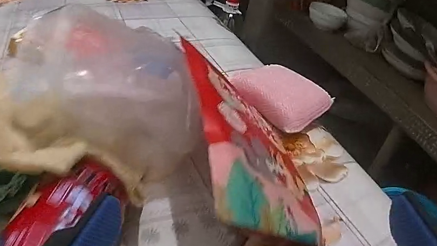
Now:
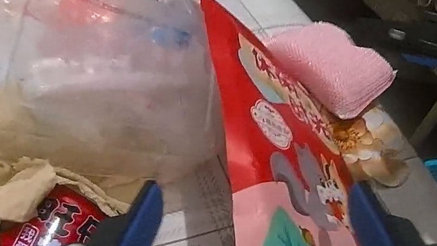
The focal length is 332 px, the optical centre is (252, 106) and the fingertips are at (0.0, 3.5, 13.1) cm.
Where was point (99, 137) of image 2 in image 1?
[112, 131]
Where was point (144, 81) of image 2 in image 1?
[144, 95]
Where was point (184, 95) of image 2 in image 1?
[171, 107]
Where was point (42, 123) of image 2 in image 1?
[72, 116]
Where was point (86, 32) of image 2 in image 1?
[104, 58]
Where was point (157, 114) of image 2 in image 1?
[153, 118]
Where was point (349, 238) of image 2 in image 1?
[293, 198]
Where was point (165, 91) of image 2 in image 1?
[158, 103]
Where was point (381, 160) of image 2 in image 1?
[322, 163]
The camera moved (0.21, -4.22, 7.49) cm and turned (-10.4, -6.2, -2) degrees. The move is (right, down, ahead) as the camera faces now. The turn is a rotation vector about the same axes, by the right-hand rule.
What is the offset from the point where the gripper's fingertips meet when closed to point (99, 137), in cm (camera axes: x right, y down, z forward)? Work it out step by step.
Same point in image 1: (112, 131)
Lens distortion: noticeable, but triangulation still works here
Without the rotation = (112, 131) rotated by (10.4, 6.2, 2) degrees = (153, 67)
Shift in y = 67 - 137 = -70 px
Pixels from centre = 67 - 106 = -39 px
Depth = (focal length * move down - pixels from centre * move ahead) / shift = (332 * (-4.22) - (-39) * 7.49) / (-70) = (-1401.04 - (-292.11)) / (-70) = -1108.93 / (-70) = 15.8 cm
Right of the camera ≈ -7.9 cm
Down from the camera ≈ 1.6 cm
From the fingertips = (right, down, depth) - fingertips = (-7.9, 1.6, 15.8) - (0.0, 3.5, 13.1) = (-7.9, -1.9, 2.7) cm
Is that point where the fingertips would close? no
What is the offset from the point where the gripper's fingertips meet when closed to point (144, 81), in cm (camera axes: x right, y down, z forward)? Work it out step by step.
Same point in image 1: (144, 95)
Lens distortion: small
Without the rotation = (144, 95) rotated by (10.4, 6.2, 2) degrees = (182, 32)
Shift in y = 32 - 81 = -49 px
Pixels from centre = 32 - 106 = -74 px
Depth = (focal length * move down - pixels from centre * move ahead) / shift = (332 * (-4.22) - (-74) * 7.49) / (-49) = (-1401.04 - (-554.26)) / (-49) = -846.78 / (-49) = 17.3 cm
Right of the camera ≈ -5.8 cm
Down from the camera ≈ -1.3 cm
From the fingertips = (right, down, depth) - fingertips = (-5.8, -1.3, 17.3) - (0.0, 3.5, 13.1) = (-5.8, -4.8, 4.2) cm
Is that point where the fingertips would close? no
